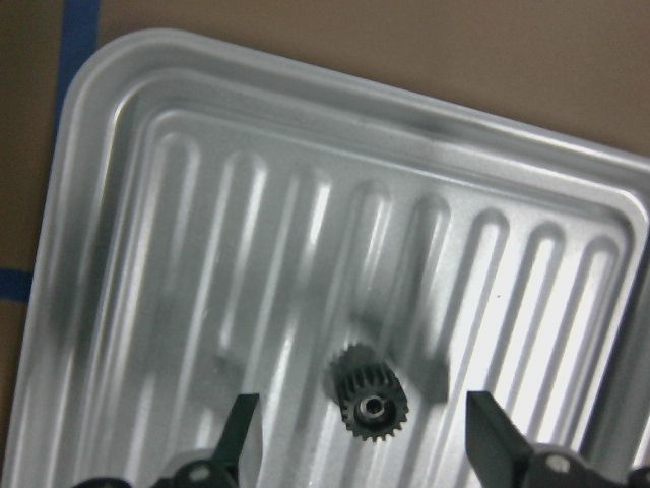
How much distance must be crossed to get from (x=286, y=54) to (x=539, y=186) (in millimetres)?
89

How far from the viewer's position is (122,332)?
0.146 meters

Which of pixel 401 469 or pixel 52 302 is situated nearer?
pixel 52 302

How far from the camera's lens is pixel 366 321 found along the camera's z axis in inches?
6.02

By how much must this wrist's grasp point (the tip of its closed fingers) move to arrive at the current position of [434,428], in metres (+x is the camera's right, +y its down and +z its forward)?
(0.025, 0.005, 0.000)

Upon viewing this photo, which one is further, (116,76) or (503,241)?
(503,241)

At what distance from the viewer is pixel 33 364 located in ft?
0.447

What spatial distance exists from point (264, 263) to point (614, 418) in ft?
0.431

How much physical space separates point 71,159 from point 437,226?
10.8 centimetres

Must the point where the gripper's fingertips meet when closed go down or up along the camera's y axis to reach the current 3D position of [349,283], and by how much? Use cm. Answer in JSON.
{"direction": "up", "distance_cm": 4.5}

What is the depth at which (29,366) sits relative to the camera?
136 mm

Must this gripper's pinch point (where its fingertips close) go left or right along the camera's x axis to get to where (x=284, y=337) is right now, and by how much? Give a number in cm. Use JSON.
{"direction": "left", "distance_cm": 2.5}

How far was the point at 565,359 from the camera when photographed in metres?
0.161

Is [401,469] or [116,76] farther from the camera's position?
[401,469]

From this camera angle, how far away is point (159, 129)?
139 mm

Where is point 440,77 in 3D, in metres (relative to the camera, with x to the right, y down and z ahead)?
(0.035, -0.051, 0.146)

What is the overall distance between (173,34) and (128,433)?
0.398 ft

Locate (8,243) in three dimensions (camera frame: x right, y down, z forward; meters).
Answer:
(-0.096, 0.000, 0.142)

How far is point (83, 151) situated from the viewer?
13.1cm

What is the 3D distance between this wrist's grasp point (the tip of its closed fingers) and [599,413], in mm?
83

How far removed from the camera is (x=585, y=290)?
0.518ft

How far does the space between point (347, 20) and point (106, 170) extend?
0.084 meters

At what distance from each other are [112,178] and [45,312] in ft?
0.141

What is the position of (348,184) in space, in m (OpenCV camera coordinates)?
(0.007, -0.018, 0.146)

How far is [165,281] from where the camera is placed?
0.476 feet
